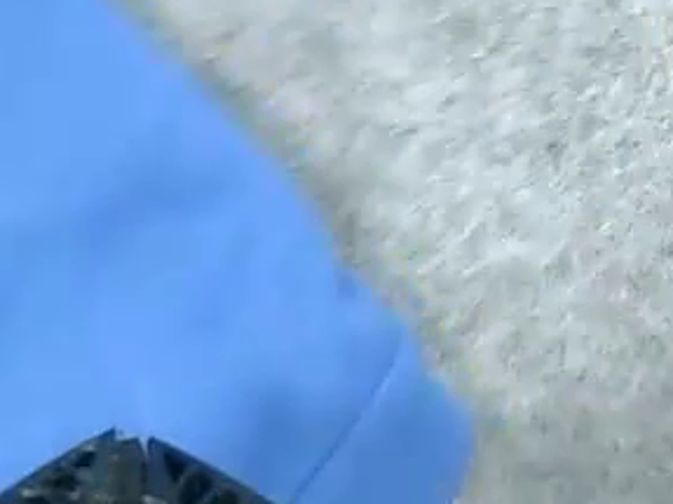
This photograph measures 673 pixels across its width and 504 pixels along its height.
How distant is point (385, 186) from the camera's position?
0.598ft

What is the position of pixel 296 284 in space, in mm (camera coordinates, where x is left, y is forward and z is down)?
(6, 175, 5)

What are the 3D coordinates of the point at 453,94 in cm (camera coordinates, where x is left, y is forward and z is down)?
(-1.9, 18.1, -2.6)

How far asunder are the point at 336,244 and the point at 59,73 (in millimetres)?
54

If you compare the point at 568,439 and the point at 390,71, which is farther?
the point at 568,439

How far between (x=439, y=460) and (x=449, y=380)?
0.015 meters

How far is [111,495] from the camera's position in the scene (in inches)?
4.58

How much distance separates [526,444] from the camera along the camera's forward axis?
0.201 metres

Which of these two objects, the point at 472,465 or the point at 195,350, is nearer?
the point at 195,350

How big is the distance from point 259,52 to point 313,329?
0.045m

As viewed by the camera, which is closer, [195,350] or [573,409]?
[195,350]

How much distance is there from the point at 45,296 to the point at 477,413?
0.266 ft

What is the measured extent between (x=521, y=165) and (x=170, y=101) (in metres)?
0.061

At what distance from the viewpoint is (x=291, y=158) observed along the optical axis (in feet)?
0.581

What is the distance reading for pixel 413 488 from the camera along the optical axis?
0.630ft

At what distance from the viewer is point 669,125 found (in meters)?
0.192

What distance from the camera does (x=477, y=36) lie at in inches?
7.09

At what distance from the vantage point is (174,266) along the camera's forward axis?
171 mm

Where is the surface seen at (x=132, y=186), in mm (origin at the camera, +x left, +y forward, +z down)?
(33, 170, -11)

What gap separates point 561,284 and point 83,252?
0.276 feet

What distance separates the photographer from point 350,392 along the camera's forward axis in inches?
7.06
